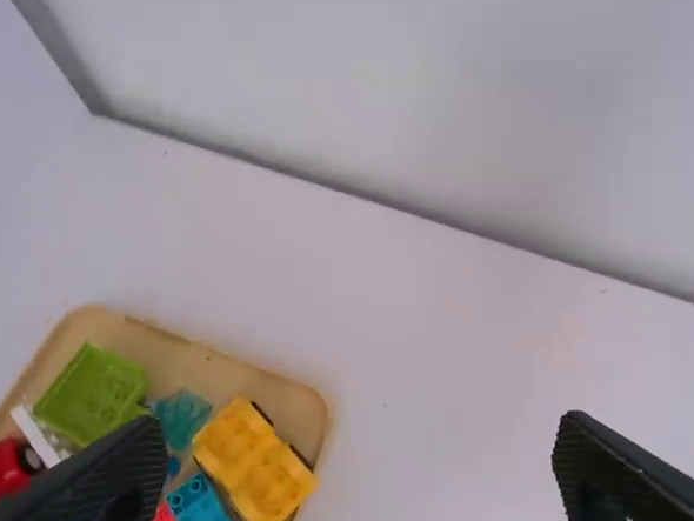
Q1. Camera distance of the white strip at pixel 40,436?
A1. 35.4 centimeters.

Q2. Okay, the point at 502,313 versus the lime green block at pixel 93,394: which one's closer to the camera?
A2. The lime green block at pixel 93,394.

Q3. In terms of distance from the camera, does the point at 115,149 exceed the black wheel at pixel 29,459? Reply YES or NO.
A3. YES.

Q4. I'm trying to figure out if the point at 649,159 or the point at 400,179 is closer to the camera. Which?
A4. The point at 649,159.

Q5. Which one is more distant from the lens: the point at 13,178 or the point at 604,178?
A5. The point at 13,178.

Q6. Estimate depth: the point at 382,486.
A6. 36.5 centimeters.

Q7. I'd like to know the distance between the white strip at pixel 40,436 and the lime green block at pixel 93,394.
A7. 4.8 centimeters.

Q8. How far is the black wheel at pixel 29,459 located from the point at 649,159?
A8. 53.7 centimeters.

